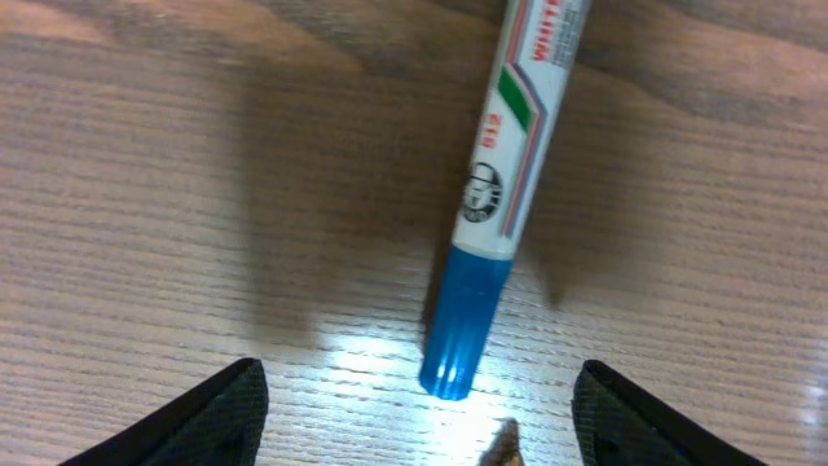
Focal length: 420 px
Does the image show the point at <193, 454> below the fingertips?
Yes.
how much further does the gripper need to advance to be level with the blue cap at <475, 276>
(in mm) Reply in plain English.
Depth-wise, along the approach, the blue cap at <475, 276> lies in front of the fingers by 10 millimeters.
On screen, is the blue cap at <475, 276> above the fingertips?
Yes.
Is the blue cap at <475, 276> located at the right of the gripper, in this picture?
Yes
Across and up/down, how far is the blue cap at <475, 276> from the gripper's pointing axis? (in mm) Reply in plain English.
The in-plane displacement from the gripper axis to the blue cap at <475, 276> amounts to 14 millimeters to the right and 22 millimeters up.
